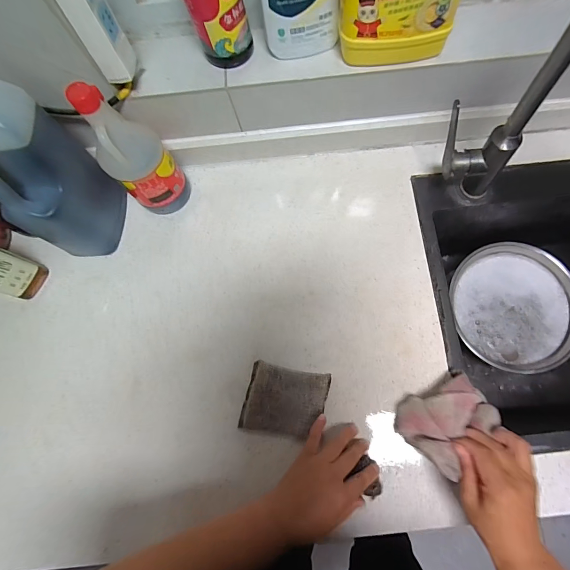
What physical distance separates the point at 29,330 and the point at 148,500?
1.086 ft

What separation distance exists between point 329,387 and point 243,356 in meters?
0.14

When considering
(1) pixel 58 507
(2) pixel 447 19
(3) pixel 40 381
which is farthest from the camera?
(3) pixel 40 381

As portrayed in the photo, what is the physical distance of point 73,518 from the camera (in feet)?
1.65

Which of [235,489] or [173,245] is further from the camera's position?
[173,245]

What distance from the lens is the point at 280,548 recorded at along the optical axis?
0.36 meters

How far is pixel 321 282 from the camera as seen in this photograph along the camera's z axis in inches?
21.20

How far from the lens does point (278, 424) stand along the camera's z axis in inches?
18.82

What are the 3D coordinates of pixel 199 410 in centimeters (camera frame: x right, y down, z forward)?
(-11.8, 18.1, 50.6)

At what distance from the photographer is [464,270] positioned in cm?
66.6

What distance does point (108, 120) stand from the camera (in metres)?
0.45

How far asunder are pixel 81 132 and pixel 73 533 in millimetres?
574

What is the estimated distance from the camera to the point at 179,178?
564 millimetres

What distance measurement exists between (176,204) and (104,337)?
240 millimetres

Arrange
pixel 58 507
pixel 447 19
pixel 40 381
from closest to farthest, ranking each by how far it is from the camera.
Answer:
1. pixel 447 19
2. pixel 58 507
3. pixel 40 381

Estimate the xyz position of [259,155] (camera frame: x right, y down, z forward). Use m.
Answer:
(-0.041, -0.232, 0.630)

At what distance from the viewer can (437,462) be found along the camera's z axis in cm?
37.7

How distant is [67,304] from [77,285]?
34 mm

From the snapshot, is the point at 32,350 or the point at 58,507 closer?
the point at 58,507

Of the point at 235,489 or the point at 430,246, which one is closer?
the point at 235,489

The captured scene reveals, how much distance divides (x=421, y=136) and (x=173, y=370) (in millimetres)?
565

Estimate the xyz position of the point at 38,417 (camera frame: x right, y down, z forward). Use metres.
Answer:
(-0.350, 0.193, 0.539)

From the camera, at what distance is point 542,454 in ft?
1.42
